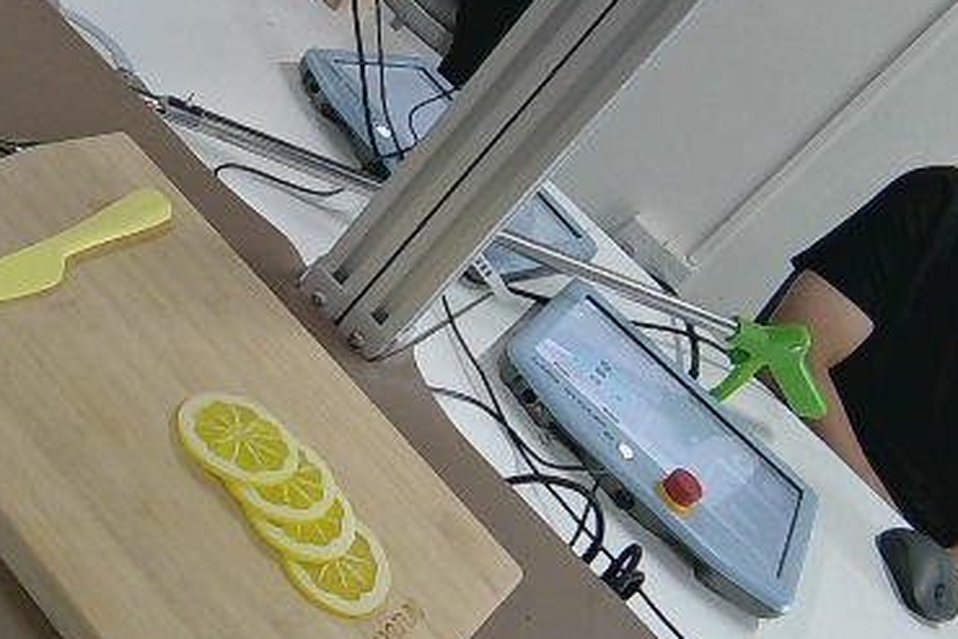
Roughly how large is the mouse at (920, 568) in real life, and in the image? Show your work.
Real span ≈ 9.1 cm
Edge pixels: (901, 529), (946, 619)
Span in the image = √((946 − 901)² + (619 − 529)²) = 101 px
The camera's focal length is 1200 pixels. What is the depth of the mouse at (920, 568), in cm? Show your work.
Distance = focal length × real span / span in the image = 1200 × 9.1 / 101 = 108.1 cm
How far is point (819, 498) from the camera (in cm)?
116.8
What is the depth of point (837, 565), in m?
1.09
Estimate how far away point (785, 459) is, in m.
1.19
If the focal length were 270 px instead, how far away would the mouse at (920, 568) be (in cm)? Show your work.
Distance = focal length × real span / span in the image = 270 × 9.1 / 101 = 24.3 cm
